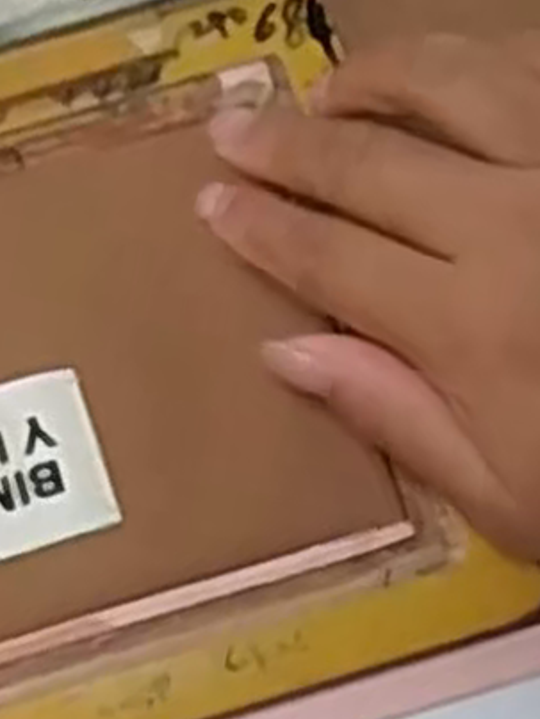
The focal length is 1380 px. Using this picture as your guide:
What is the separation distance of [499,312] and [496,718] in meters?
0.090

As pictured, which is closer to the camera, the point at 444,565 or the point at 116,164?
the point at 444,565

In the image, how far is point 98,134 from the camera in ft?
1.129

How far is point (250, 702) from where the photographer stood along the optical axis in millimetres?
291

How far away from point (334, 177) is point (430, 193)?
23 millimetres

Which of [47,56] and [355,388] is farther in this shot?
[47,56]

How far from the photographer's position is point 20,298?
32.9cm

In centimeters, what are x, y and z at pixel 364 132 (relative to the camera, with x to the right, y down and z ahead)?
(2.0, -4.7, 30.4)

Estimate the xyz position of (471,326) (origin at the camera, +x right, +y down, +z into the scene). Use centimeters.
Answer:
(4.0, -0.6, 28.3)

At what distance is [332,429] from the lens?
0.314 metres

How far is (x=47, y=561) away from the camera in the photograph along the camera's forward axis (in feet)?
0.993

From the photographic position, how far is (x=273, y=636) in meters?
0.297

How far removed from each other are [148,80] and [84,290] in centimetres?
5.6

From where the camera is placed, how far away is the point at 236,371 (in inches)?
12.55

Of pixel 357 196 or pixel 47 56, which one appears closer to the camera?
pixel 357 196

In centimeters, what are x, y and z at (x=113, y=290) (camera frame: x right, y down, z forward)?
(-3.7, -1.6, 33.0)

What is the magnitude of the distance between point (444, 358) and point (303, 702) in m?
0.079

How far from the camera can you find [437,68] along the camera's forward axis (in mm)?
295

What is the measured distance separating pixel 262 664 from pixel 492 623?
0.051 metres

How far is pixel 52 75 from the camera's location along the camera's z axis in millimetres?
344

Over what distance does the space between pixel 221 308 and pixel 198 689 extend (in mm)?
89
